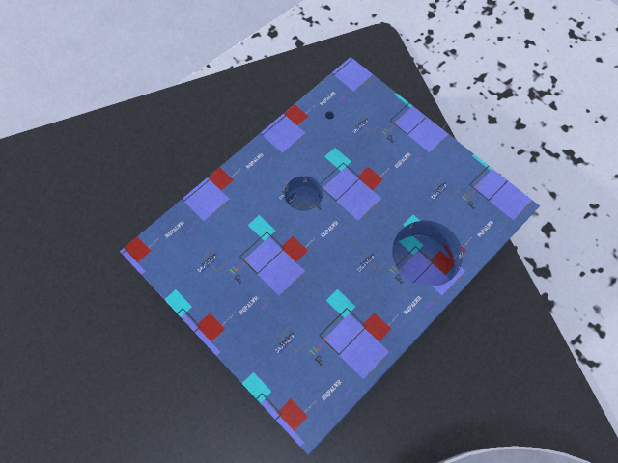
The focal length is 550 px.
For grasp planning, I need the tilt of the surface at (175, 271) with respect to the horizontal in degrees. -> 0
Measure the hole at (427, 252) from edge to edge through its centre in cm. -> 4
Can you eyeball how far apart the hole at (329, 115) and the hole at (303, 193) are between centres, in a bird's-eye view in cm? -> 5
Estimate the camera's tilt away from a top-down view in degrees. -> 21
